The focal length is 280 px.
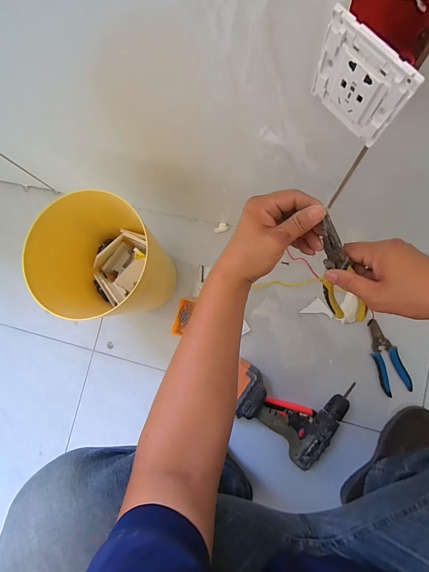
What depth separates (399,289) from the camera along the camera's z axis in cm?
29.2

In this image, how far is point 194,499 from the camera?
0.261 m

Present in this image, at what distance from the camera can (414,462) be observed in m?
0.475

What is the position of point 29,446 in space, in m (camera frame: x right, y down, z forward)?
(-0.495, 0.430, 0.752)

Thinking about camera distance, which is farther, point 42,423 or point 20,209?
point 20,209

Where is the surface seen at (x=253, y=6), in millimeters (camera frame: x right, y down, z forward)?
(30, -216, 217)

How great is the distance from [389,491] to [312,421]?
0.202m

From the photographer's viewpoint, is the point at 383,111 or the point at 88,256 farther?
the point at 88,256

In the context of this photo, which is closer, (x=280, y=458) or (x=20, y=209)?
(x=280, y=458)

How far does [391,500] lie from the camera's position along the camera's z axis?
1.273 feet

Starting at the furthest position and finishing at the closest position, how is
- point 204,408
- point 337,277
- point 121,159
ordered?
point 121,159 → point 337,277 → point 204,408

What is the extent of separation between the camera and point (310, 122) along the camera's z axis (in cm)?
33.0

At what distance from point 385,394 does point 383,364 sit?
66 millimetres

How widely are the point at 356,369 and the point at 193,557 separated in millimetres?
558

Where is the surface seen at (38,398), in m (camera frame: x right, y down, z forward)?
(-0.485, 0.310, 0.774)

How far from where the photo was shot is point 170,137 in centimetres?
66.1

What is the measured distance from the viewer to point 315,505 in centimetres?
60.0

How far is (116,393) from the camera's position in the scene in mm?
729

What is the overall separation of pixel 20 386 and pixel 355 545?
2.789 ft

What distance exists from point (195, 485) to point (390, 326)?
22.42 inches

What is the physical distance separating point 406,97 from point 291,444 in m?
0.619

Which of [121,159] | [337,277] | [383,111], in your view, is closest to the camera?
[383,111]

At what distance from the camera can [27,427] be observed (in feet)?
2.530
